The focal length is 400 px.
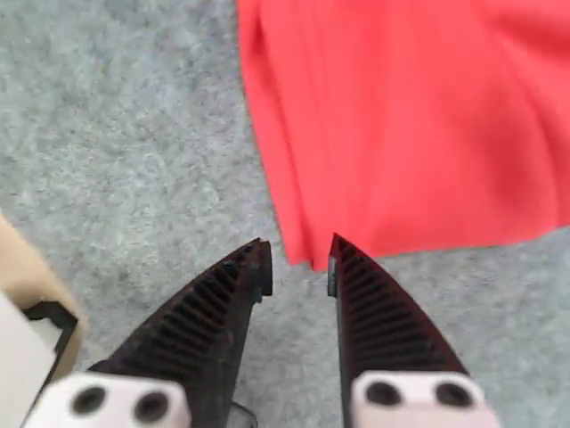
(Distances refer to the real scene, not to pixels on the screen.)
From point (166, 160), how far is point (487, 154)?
0.411 ft

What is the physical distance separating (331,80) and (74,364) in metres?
0.168

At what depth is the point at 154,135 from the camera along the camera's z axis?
147 mm

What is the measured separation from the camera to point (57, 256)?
164mm

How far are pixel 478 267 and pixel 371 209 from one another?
63mm

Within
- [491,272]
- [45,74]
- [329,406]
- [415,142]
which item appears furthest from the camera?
[329,406]

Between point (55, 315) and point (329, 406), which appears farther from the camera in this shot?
point (329, 406)

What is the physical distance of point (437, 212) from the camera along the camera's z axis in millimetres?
172

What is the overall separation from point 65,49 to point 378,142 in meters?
0.113

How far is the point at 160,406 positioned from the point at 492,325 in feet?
0.605

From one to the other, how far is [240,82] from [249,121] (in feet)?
0.047

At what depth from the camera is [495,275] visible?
190 millimetres

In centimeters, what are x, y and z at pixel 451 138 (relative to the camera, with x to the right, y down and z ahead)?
(6.6, -2.7, 15.7)

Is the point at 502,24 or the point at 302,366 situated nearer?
the point at 502,24

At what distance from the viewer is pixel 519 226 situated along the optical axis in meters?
0.176

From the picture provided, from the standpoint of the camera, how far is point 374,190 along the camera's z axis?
165mm

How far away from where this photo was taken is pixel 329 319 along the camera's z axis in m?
0.193

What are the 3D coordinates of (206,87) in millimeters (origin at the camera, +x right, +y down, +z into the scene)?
(-26, -42, 141)

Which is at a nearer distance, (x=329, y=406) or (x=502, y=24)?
(x=502, y=24)

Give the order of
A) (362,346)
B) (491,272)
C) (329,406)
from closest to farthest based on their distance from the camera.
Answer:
1. (362,346)
2. (491,272)
3. (329,406)

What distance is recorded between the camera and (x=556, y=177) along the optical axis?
0.168m

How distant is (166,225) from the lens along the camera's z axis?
16.3 cm

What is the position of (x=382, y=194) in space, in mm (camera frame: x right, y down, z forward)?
(42, -6, 166)
